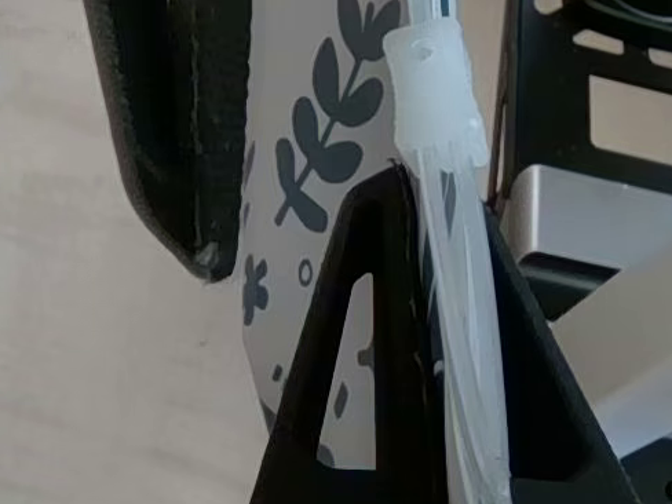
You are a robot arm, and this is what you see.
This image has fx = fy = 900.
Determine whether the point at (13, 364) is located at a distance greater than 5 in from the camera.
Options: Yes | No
Yes
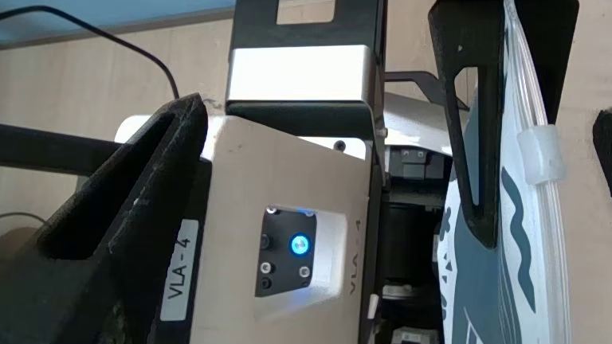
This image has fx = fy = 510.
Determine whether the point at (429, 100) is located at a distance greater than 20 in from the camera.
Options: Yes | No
Yes
